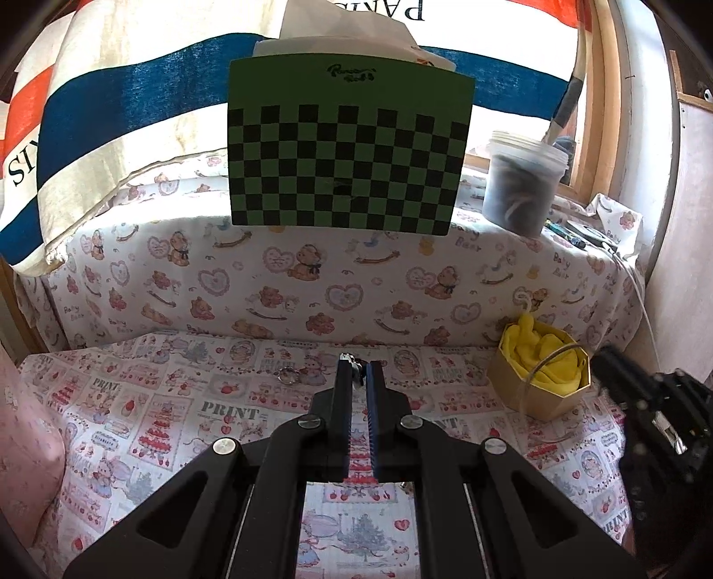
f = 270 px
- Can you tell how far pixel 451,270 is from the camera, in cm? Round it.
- Close to 25 cm.
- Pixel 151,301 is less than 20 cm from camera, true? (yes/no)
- no
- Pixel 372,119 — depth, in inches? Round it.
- Approximately 6 in.
